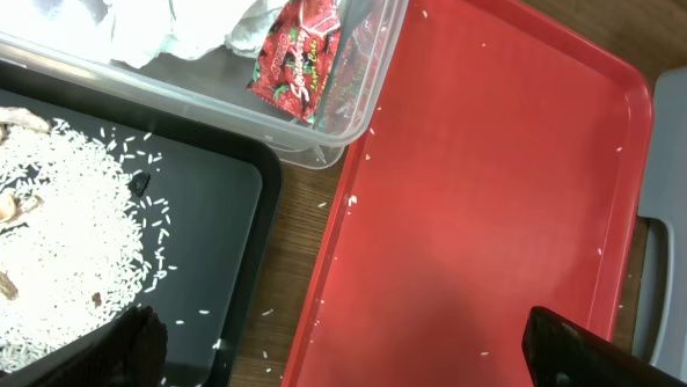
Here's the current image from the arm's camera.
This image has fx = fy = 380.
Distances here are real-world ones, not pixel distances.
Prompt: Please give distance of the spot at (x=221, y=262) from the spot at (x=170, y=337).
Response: Approximately 5.9 cm.

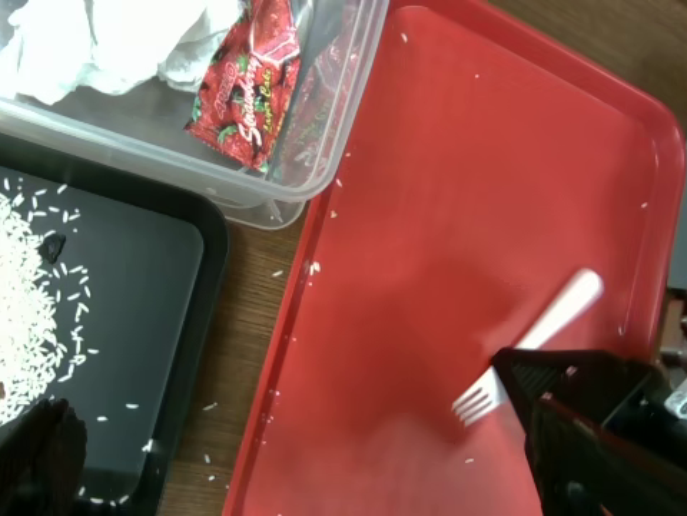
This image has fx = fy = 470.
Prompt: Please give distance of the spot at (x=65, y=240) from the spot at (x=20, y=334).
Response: Approximately 5.5 cm.

